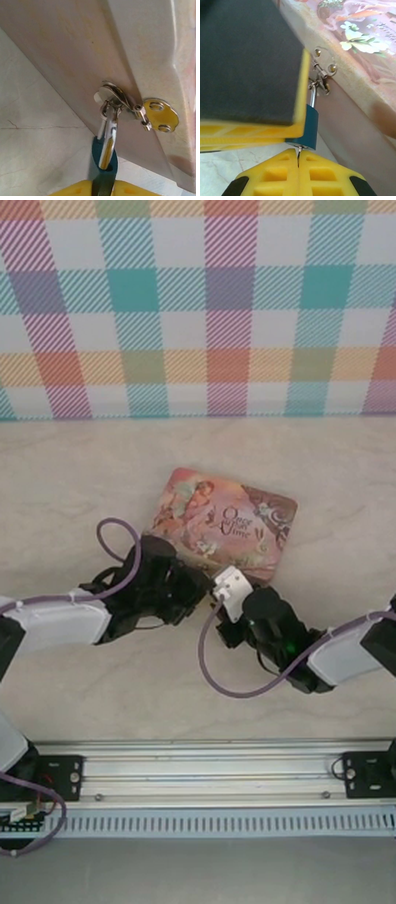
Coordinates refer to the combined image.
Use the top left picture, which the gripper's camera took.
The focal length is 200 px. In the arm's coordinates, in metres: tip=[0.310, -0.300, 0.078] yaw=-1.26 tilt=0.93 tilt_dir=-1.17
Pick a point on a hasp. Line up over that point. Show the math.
Hasp: pixel (111, 93)
Where the gripper would land: (103, 191)
Offset right in the picture ≈ 0.003 m
Offset up in the picture ≈ 0.047 m
Picture right, in the arm's axes = (cos(yaw), sin(yaw)) = (cos(-1.26), sin(-1.26)) = (0.306, -0.952)
Picture up, in the arm's axes = (-sin(yaw), cos(yaw)) = (0.952, 0.306)
Move = offset right · picture right + offset up · picture up = 0.003 · (0.306, -0.952) + 0.047 · (0.952, 0.306) = (0.046, 0.012) m
Target = tip + move = (0.310, -0.300) + (0.046, 0.012) = (0.356, -0.288) m
Distance to move = √(0.046² + 0.012²) = 0.048 m
Lined up before the move (within 0.02 m)? 0.048 ≥ 0.02, so no
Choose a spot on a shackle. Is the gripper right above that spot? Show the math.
Shackle: pixel (108, 141)
Where the gripper would land: (103, 191)
Offset right in the picture ≈ -0.001 m
Offset up in the picture ≈ 0.029 m
Picture right, in the arm's axes = (cos(yaw), sin(yaw)) = (cos(-1.26), sin(-1.26)) = (0.306, -0.952)
Picture up, in the arm's axes = (-sin(yaw), cos(yaw)) = (0.952, 0.306)
Move = offset right · picture right + offset up · picture up = -0.001 · (0.306, -0.952) + 0.029 · (0.952, 0.306) = (0.027, 0.010) m
Target = tip + move = (0.310, -0.300) + (0.027, 0.010) = (0.337, -0.290) m
Distance to move = √(0.027² + 0.010²) = 0.029 m
Lined up (within 0.02 m)? 0.029 ≥ 0.02, so no
